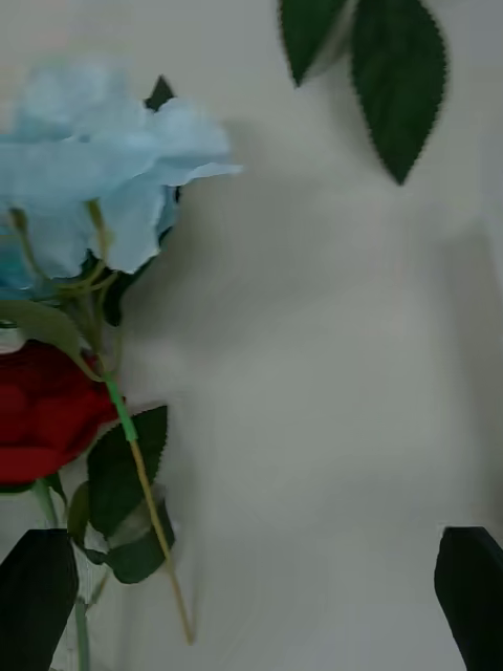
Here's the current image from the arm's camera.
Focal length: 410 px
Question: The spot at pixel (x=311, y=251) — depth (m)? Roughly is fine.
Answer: Around 0.19 metres

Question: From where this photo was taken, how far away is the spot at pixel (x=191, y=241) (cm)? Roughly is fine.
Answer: Around 20 centimetres

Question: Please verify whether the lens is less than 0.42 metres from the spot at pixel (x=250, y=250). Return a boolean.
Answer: True

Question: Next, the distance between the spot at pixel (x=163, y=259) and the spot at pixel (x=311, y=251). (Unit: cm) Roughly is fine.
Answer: Around 7 centimetres

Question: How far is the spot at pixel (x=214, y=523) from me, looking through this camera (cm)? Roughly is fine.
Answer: Around 22 centimetres

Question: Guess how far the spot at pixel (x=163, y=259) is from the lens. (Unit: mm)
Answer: Around 208 millimetres

